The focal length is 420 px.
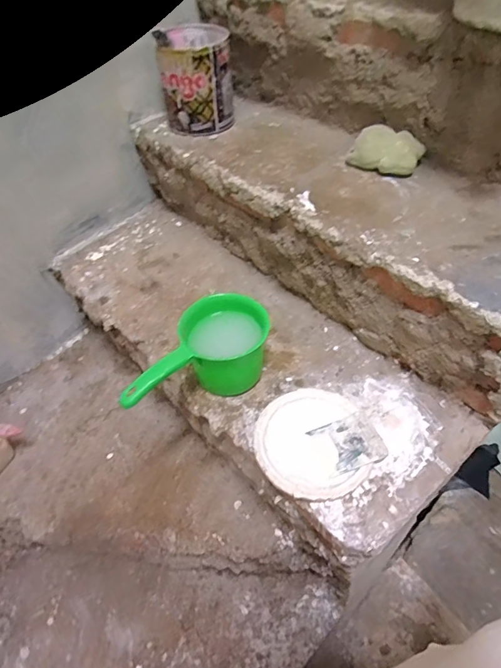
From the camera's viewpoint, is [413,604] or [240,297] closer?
[240,297]

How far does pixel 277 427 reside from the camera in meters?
0.63

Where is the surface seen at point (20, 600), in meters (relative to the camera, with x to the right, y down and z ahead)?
(-0.469, 0.545, 0.856)

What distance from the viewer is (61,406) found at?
93.9 centimetres

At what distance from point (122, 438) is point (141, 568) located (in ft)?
0.91

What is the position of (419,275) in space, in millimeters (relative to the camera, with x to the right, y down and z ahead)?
(224, -77, 552)

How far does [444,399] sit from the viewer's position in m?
0.64

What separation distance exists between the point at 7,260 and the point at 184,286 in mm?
374

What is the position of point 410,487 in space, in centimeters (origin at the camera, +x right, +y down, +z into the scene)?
(21.9, 21.1, 57.3)

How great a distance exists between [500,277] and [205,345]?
1.338 ft

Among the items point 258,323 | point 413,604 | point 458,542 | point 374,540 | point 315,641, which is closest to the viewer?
point 374,540

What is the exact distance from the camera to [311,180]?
71.2 cm

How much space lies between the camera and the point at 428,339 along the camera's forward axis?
23.47 inches

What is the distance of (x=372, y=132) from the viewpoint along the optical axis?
0.70 meters

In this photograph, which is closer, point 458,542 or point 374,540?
point 374,540

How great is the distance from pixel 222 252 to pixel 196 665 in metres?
0.80

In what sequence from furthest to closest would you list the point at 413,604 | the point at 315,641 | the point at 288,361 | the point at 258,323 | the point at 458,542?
the point at 458,542 > the point at 413,604 > the point at 315,641 > the point at 288,361 > the point at 258,323

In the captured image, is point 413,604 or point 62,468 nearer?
point 62,468

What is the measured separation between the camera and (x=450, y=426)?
2.029 ft

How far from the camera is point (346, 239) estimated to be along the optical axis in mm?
618

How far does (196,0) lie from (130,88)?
210 millimetres

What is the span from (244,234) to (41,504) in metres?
0.65

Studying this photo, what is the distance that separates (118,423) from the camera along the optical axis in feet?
2.98
